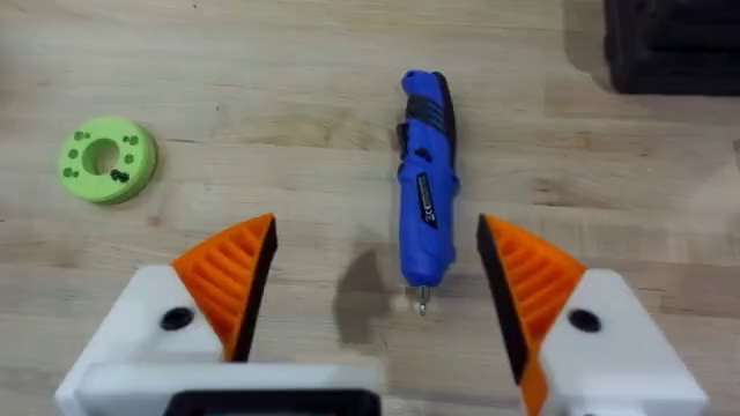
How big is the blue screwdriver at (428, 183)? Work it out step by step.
Actual size ≈ 20.2 cm
Opposite edges: (426, 71), (430, 287)
Size in pixels = √((430 − 426)² + (287 − 71)²) = 216 px
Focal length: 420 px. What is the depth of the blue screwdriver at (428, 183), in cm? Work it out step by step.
Depth = focal length × actual size ÷ size in pixels = 420 × 20.2 ÷ 216 = 39.3 cm
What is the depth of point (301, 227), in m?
0.411
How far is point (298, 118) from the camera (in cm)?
43.7
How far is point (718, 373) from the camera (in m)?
0.366
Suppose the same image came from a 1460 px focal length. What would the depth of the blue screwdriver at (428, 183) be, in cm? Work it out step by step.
Depth = focal length × actual size ÷ size in pixels = 1460 × 20.2 ÷ 216 = 136.5 cm
